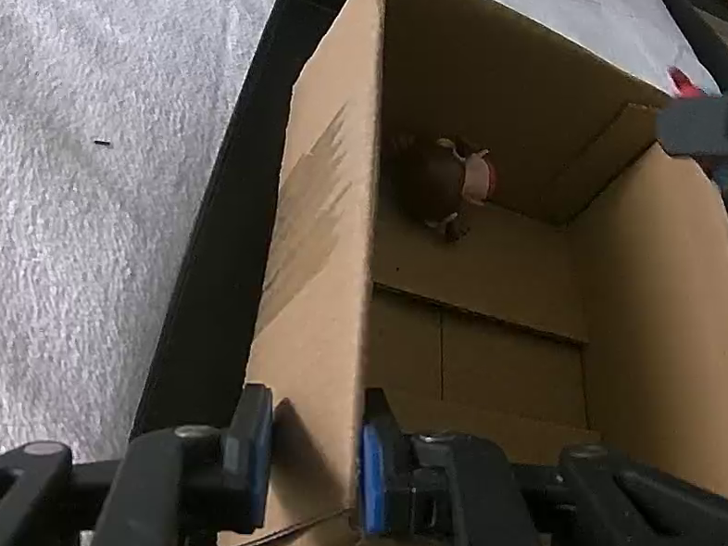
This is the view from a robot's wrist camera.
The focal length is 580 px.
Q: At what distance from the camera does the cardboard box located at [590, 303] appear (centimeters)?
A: 25.3 centimeters
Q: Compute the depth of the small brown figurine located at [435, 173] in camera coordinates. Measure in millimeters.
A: 238 millimeters
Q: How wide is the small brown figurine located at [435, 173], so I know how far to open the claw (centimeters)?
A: 4.6 centimeters
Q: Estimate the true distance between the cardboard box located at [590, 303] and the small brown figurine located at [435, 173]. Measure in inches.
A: 4.0 inches
